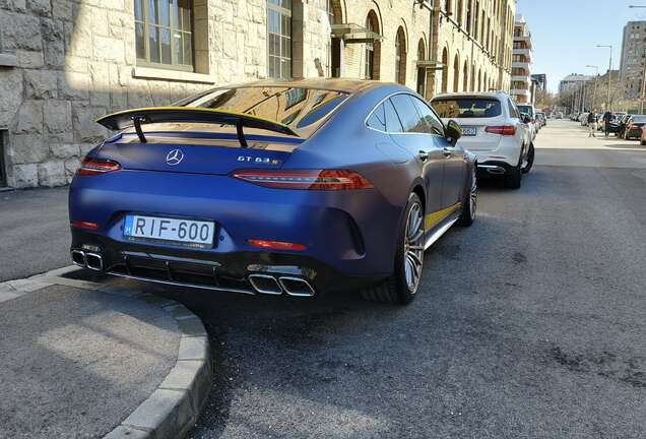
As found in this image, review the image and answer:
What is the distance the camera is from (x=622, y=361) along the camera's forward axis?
3244 millimetres

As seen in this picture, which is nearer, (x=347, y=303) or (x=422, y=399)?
(x=422, y=399)

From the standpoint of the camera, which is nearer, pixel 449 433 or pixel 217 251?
pixel 449 433

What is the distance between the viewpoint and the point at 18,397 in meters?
2.49

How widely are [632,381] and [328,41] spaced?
48.1 feet

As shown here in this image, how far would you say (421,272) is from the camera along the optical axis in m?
4.60

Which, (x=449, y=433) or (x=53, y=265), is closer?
(x=449, y=433)

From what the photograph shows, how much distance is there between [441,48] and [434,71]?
157cm

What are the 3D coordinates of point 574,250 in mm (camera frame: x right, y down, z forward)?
(2562, 316, 5898)

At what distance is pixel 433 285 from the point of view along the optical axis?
4633 millimetres

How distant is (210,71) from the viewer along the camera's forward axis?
11086 mm

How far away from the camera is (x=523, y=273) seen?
16.4 feet

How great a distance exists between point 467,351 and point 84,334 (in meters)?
2.16

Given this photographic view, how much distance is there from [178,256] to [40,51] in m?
5.91

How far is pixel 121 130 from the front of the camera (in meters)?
3.80

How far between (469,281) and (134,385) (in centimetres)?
297

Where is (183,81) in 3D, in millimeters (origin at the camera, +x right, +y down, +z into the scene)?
(-2517, -2480, 10430)

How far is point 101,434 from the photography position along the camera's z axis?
2225 millimetres

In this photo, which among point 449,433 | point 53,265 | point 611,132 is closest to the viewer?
point 449,433

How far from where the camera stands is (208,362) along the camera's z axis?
9.56 feet

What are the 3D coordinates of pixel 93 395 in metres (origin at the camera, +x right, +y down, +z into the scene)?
(-1.00, 0.77, 2.52)

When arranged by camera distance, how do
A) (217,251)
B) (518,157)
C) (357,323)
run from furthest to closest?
(518,157), (357,323), (217,251)

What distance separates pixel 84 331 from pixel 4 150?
5.30 meters
